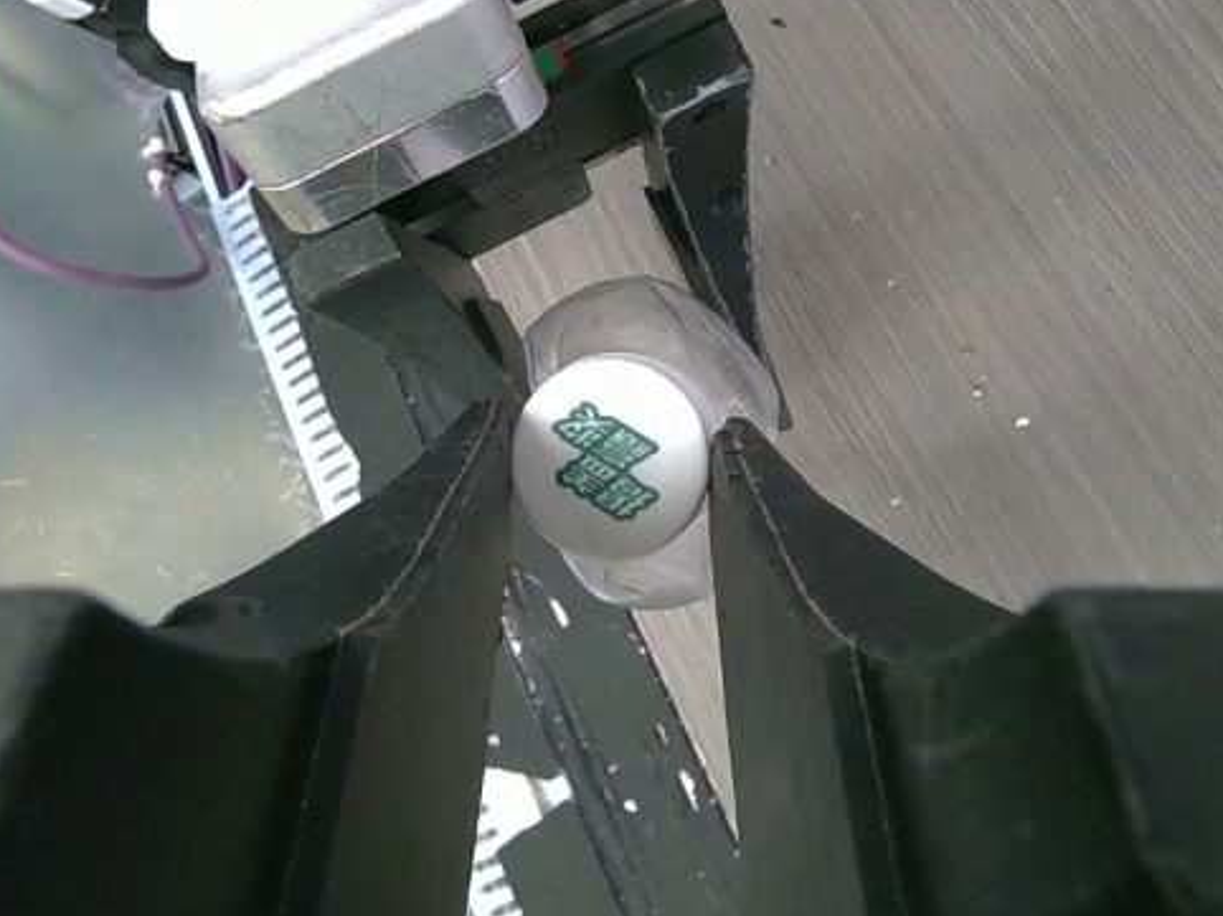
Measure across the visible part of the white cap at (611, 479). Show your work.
True size ≈ 2.9 cm
Edges: (611, 356), (611, 559)
Apparent size = 559 − 356 = 203 px
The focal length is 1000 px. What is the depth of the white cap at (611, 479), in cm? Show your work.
Depth = focal length × true size ÷ apparent size = 1000 × 2.9 ÷ 203 = 14.3 cm
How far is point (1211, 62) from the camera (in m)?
0.412
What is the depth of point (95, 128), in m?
0.599
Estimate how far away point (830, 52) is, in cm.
46.4
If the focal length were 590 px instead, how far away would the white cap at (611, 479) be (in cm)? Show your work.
Depth = focal length × true size ÷ apparent size = 590 × 2.9 ÷ 203 = 8.4 cm
